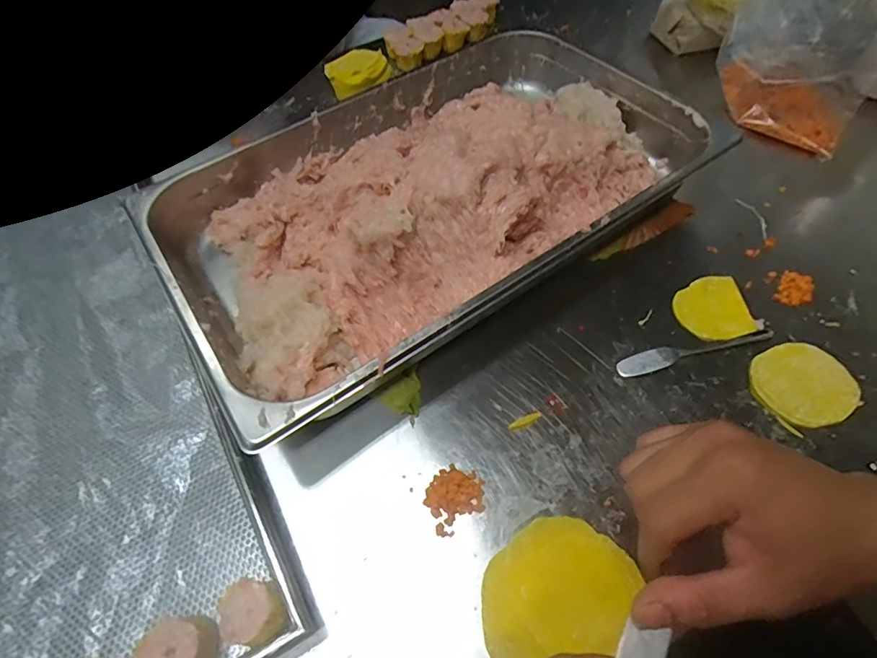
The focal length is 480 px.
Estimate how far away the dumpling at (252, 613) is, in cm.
32.3
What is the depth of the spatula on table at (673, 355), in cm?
41.6
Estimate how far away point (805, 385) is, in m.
0.391
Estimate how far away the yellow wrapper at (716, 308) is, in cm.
43.6
